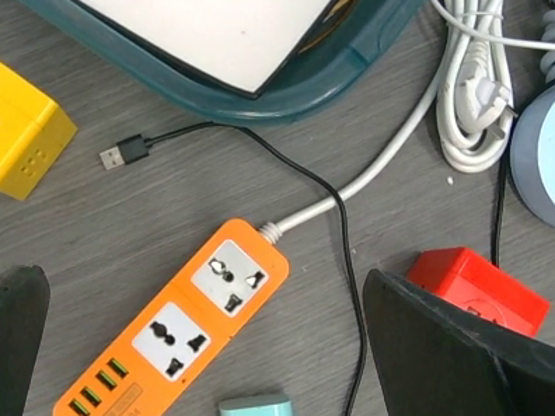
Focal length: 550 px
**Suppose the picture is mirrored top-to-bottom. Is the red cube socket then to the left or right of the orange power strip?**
right

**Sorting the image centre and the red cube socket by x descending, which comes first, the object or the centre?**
the object

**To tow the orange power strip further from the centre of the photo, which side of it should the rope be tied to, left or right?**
left

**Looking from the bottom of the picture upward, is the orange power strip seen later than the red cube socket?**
no

